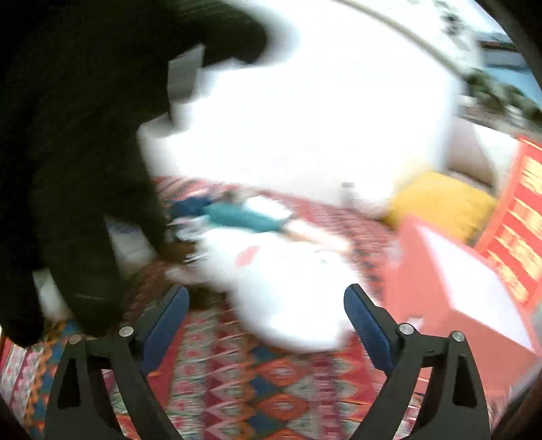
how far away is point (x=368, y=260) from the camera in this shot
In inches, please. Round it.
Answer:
15 in
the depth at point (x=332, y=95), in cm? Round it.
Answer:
53 cm
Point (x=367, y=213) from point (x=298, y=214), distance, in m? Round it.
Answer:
0.27 m
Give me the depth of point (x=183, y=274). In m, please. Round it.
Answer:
0.24 m
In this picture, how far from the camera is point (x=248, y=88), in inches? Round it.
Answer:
21 in
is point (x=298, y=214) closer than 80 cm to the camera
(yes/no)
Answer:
yes
